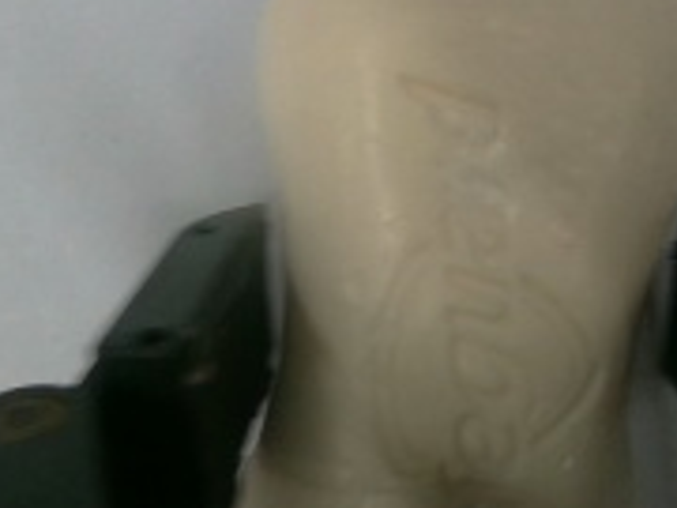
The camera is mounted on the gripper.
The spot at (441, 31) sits 69mm from the camera.
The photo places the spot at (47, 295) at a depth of 117mm.
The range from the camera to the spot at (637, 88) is 69mm.
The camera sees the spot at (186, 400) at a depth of 67mm.
